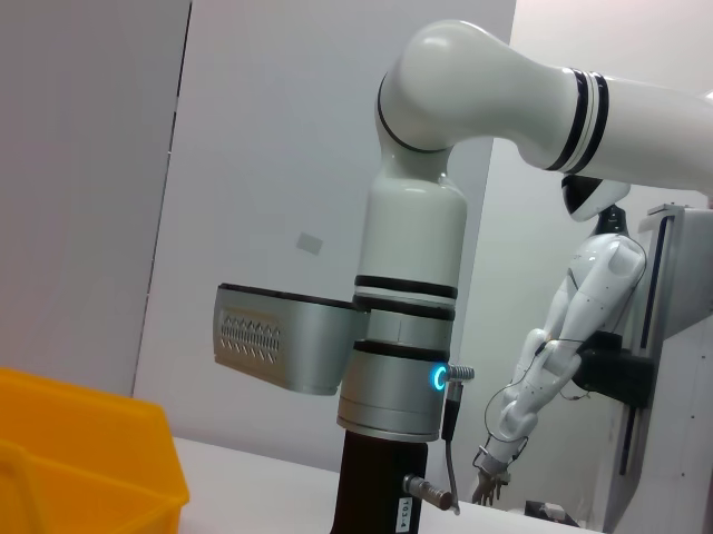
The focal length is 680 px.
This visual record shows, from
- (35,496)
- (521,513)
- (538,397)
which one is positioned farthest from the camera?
(521,513)

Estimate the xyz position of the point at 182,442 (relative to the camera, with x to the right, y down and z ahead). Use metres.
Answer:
(-0.202, 0.209, 0.826)

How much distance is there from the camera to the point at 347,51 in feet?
2.743

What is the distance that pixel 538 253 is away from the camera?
2.576 metres

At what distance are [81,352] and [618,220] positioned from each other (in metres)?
1.634

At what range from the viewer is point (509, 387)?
2.035 m

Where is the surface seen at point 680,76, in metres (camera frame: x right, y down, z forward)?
(1.150, -0.675, 2.382)

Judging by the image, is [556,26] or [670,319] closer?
[670,319]

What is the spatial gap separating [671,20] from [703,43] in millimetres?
137

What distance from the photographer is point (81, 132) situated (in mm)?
687

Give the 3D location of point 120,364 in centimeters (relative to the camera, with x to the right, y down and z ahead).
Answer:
(-28.3, 11.8, 84.7)

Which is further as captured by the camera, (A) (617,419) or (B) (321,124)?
(A) (617,419)

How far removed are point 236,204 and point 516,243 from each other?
1900 millimetres

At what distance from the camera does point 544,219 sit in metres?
2.565

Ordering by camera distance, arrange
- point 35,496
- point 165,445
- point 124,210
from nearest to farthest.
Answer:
point 35,496, point 165,445, point 124,210

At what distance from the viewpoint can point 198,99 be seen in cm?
86.0

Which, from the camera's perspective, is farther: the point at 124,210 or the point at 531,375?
the point at 531,375

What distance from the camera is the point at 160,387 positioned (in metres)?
0.870

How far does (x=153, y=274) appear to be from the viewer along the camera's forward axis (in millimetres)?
870

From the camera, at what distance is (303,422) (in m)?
0.846

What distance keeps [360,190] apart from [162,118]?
10.30 inches

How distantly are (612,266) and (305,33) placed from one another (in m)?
1.263

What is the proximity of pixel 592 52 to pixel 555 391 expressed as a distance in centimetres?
128.1
